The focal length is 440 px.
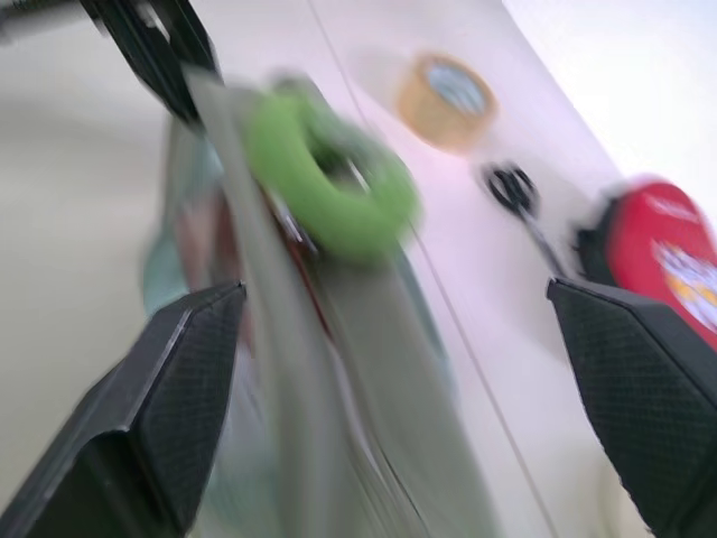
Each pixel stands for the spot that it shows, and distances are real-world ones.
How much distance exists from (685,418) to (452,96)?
491mm

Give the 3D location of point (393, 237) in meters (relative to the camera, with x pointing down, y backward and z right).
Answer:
(-0.011, -0.160, 0.015)

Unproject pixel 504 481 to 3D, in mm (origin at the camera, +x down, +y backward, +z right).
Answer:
(152, -311, 108)

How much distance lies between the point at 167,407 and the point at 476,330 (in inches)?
13.28

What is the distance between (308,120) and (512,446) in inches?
11.13

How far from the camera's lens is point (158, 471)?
61mm

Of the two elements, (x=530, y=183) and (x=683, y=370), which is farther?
(x=530, y=183)

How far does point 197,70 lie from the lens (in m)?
0.192

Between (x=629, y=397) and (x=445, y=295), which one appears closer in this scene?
(x=629, y=397)

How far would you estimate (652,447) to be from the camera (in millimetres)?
67

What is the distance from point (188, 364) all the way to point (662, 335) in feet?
0.243

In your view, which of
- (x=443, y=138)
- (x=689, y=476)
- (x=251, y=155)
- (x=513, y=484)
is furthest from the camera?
(x=443, y=138)

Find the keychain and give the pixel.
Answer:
(336, 169)

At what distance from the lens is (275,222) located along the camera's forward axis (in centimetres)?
15.4

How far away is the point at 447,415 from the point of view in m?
0.144

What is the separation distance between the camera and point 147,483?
2.43 inches

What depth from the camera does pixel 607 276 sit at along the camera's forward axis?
1.299 feet

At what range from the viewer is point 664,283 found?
38.7 centimetres
